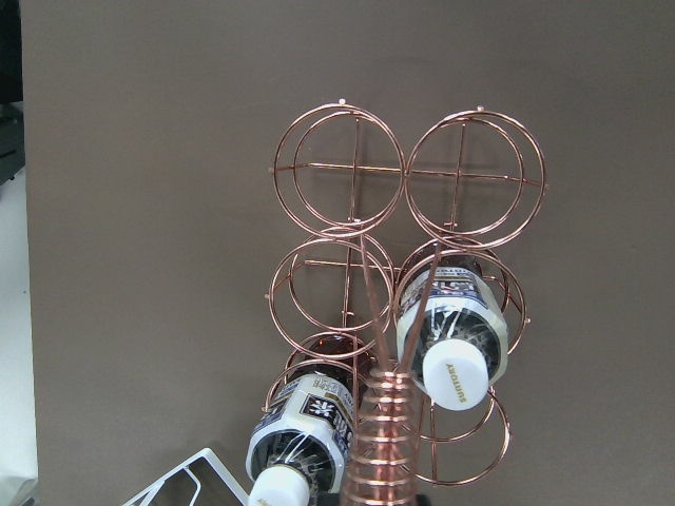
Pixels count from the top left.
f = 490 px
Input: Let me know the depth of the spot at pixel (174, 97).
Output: Maybe 44cm.
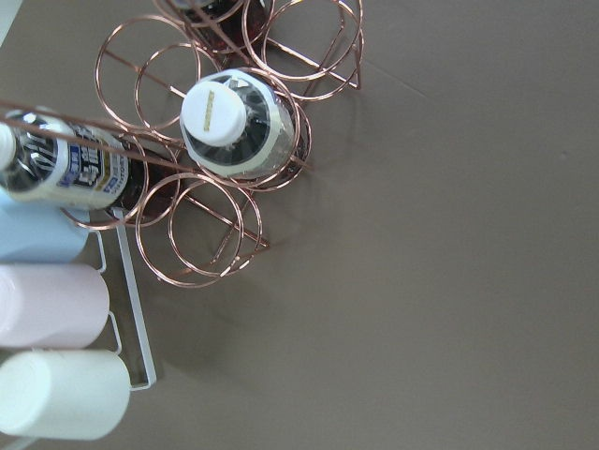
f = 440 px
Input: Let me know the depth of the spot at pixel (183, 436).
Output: Maybe 43cm.
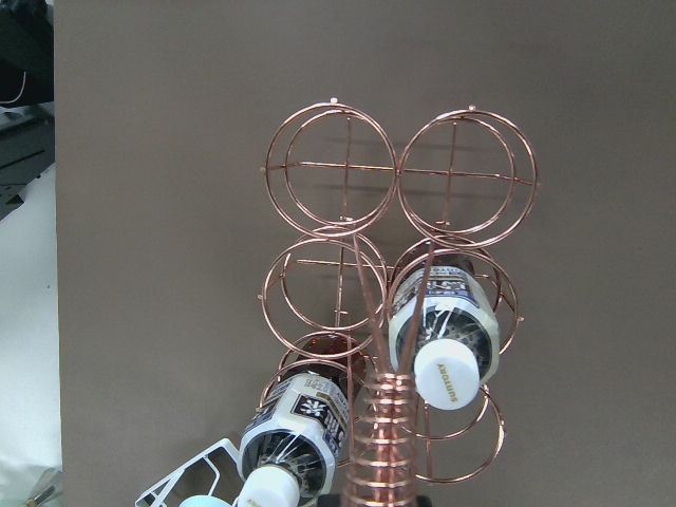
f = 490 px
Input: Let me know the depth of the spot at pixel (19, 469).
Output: Maybe 68cm.
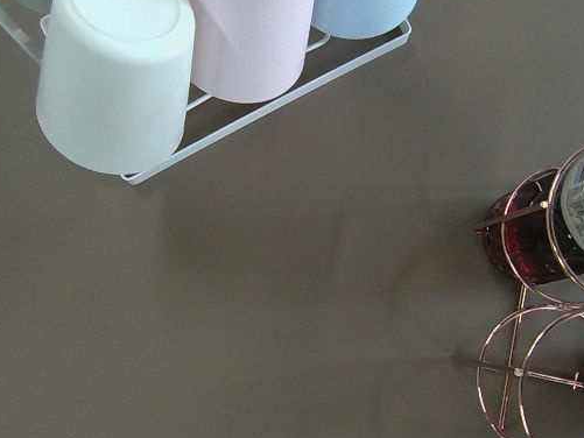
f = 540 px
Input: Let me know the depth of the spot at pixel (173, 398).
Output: Maybe 36cm.
